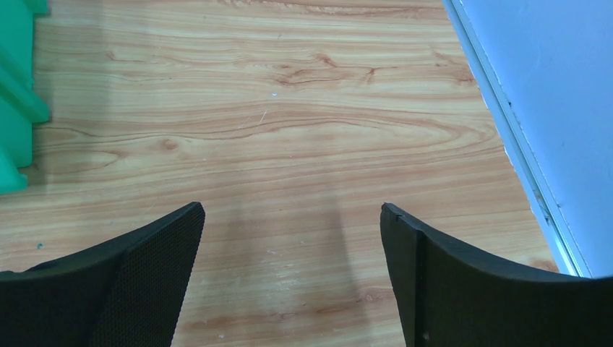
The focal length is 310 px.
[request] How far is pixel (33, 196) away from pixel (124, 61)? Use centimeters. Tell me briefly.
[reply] 11 centimeters or so.
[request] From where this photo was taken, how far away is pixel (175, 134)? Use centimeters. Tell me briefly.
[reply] 21 centimeters from the camera.
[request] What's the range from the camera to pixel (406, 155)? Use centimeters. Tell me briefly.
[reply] Maybe 23 centimeters.
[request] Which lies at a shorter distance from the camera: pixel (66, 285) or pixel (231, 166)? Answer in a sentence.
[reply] Pixel (66, 285) sits closer.
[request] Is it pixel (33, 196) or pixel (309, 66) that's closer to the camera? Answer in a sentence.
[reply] That's pixel (33, 196).
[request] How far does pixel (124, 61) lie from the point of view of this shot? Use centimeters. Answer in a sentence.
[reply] I'd estimate 22 centimeters.
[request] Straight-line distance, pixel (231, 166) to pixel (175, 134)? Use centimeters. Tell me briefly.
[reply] 4 centimeters or so.
